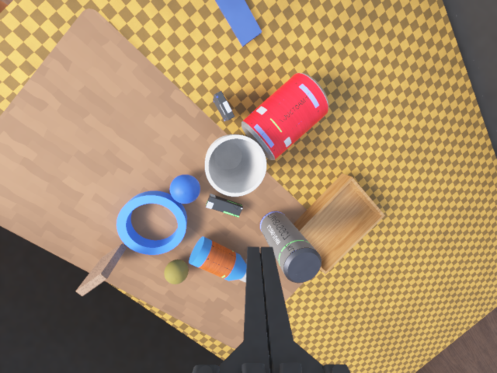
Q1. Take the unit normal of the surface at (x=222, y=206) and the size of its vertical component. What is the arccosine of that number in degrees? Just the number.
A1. 1

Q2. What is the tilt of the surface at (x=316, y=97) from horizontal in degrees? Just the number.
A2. 0

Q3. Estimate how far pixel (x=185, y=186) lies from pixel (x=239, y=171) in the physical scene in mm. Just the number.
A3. 87

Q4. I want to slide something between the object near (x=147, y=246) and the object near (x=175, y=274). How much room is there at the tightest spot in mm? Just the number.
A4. 24

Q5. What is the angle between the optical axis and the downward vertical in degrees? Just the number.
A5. 19

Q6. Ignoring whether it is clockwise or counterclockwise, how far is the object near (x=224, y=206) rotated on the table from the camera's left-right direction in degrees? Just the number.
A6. 23

